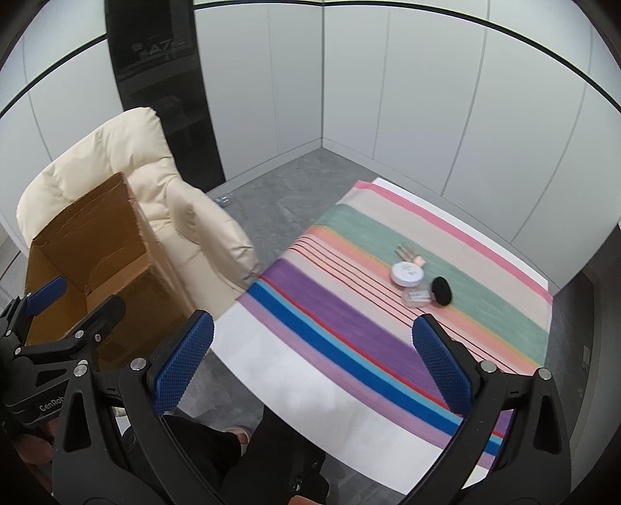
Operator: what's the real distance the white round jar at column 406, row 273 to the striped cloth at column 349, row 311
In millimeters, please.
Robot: 114 millimeters
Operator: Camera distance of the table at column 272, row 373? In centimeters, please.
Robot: 29.9 centimeters
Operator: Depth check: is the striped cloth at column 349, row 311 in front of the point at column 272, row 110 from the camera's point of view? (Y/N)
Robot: Y
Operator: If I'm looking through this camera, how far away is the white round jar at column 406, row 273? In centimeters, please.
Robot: 37.2 centimeters
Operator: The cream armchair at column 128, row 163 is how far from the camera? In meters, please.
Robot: 0.455 meters
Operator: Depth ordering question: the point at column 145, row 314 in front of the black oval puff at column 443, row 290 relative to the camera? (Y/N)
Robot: Y
